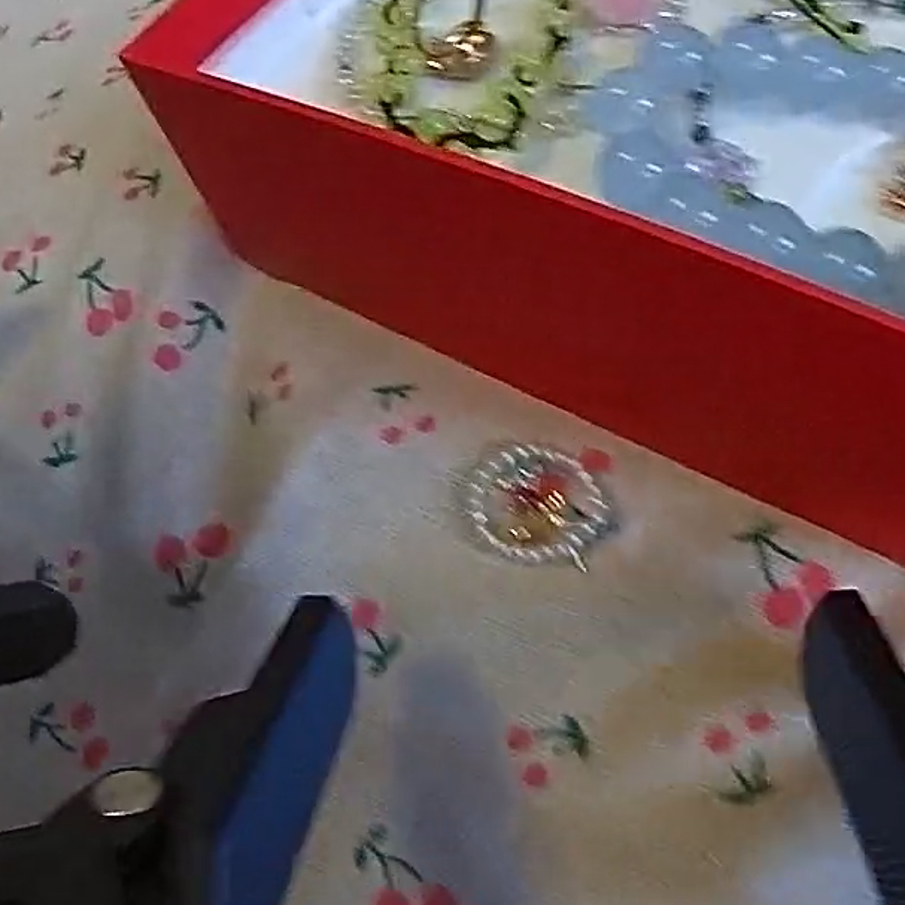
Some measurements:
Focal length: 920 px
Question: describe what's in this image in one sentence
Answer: A gripper with dark jaws is over a cherry-print cloth where a round, white-rimmed piece of jewelry lies beside an open red box holding more jewelry-like items.

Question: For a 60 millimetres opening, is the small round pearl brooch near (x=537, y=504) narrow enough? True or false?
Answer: true

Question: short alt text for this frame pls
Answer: Round ornament beside a red box

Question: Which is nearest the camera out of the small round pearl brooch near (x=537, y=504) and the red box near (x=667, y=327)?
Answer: the red box

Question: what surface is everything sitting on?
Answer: A pale cloth printed with small red cherries and green leaves.

